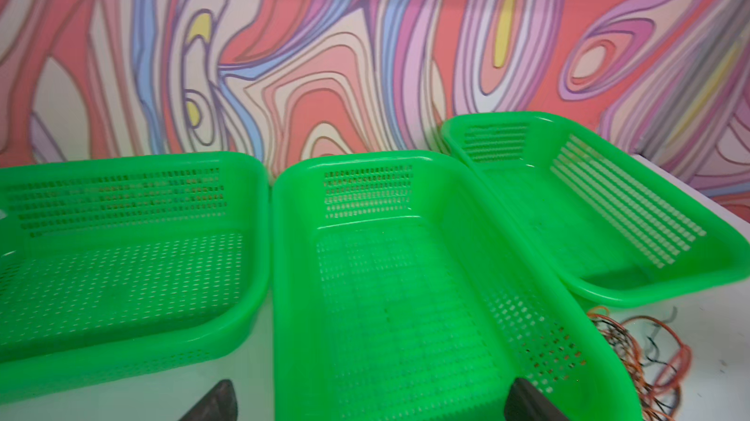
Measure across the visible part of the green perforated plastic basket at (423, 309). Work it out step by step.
Physical size ≈ 26.6 cm
Opposite edges: (274, 331), (593, 326)
Apparent size = √((593 - 274)² + (331 - 326)²) = 319 px
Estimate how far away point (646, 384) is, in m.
0.34
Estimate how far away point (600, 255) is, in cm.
46.6
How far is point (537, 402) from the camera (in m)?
0.08
